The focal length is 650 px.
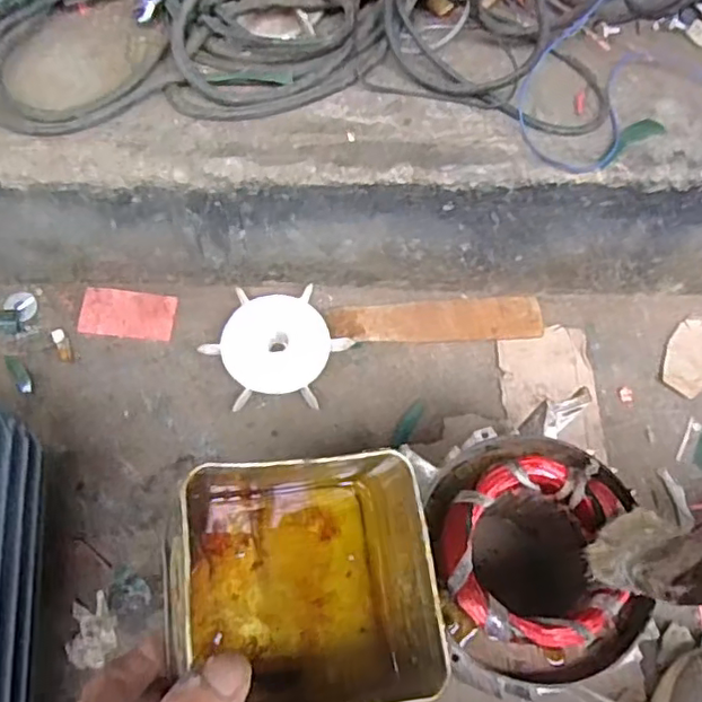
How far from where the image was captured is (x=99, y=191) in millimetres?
521

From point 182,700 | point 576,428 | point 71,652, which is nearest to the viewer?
point 182,700

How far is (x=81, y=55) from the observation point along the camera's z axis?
553mm

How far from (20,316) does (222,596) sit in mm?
413

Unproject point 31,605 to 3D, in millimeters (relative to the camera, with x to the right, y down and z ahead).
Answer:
(-212, 169, 433)

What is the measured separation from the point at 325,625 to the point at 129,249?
1.277 ft

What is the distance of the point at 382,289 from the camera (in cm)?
65.9

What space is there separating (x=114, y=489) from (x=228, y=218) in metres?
0.259

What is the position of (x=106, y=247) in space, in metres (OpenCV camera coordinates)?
(-0.220, -0.093, 0.588)

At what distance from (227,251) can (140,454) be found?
201 mm

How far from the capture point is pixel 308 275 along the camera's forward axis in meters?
0.640

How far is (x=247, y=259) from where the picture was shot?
2.011 ft

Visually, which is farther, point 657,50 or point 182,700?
point 657,50

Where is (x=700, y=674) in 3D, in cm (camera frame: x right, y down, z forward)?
(26.5, 24.6, 49.7)

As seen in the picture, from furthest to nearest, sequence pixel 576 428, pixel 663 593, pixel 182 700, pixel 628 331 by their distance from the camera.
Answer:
pixel 628 331
pixel 576 428
pixel 663 593
pixel 182 700

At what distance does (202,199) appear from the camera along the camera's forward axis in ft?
1.741

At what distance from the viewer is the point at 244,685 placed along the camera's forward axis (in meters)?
0.256

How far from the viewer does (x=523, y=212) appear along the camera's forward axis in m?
0.553

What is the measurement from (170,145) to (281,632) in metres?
0.372

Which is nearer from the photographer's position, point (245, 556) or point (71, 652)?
point (245, 556)

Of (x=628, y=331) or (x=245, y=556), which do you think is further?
(x=628, y=331)

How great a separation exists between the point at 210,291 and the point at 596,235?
0.372 metres

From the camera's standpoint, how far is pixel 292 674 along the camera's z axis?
347mm
